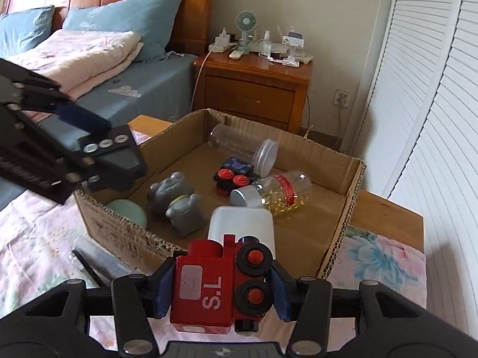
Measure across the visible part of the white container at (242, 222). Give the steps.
Physical span ≈ 6.3 cm
Opposite edges: (211, 217), (274, 235)
Apparent span = sqrt((274 - 211)^2 + (235 - 217)^2) = 66 px
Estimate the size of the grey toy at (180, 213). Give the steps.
Physical span ≈ 6.3 cm
Opposite edges: (162, 181), (191, 232)
Apparent span = sqrt((191 - 162)^2 + (232 - 181)^2) = 59 px
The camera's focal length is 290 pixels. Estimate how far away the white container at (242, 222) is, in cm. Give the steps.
Distance from the camera = focal length * physical span / apparent span = 290 * 6.3 / 66 = 27.7 cm
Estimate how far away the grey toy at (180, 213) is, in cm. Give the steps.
Distance from the camera = focal length * physical span / apparent span = 290 * 6.3 / 59 = 31.0 cm
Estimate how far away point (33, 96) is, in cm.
17.3
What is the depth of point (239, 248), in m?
0.14
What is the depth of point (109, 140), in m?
0.23
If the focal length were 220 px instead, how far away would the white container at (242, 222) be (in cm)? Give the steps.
Distance from the camera = focal length * physical span / apparent span = 220 * 6.3 / 66 = 21.0 cm
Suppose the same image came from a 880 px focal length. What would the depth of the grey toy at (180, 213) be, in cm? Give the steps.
Distance from the camera = focal length * physical span / apparent span = 880 * 6.3 / 59 = 94.0 cm
